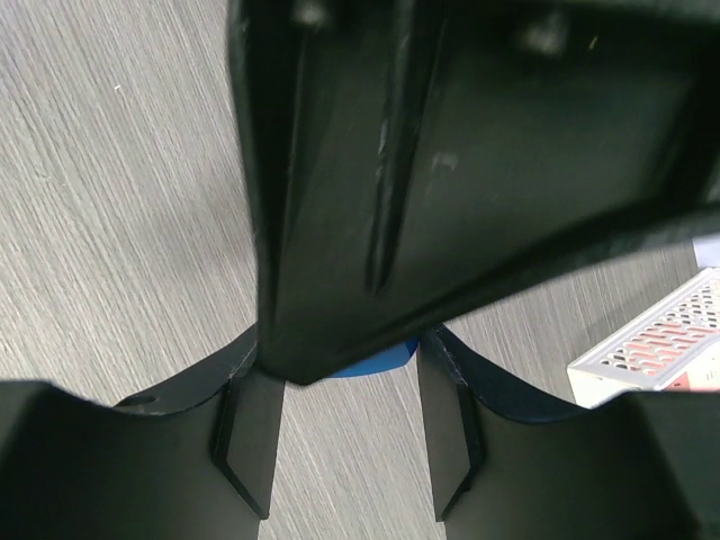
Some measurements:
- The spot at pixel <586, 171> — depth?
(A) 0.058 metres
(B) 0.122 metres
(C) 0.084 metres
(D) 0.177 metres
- A
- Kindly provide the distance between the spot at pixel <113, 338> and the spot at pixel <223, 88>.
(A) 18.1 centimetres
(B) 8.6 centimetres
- A
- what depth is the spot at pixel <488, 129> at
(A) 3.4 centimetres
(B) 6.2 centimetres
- B
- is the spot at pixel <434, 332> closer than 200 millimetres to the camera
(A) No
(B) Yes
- B
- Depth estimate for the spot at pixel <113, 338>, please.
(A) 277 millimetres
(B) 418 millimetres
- A
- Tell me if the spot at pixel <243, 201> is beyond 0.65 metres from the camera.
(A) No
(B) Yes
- A
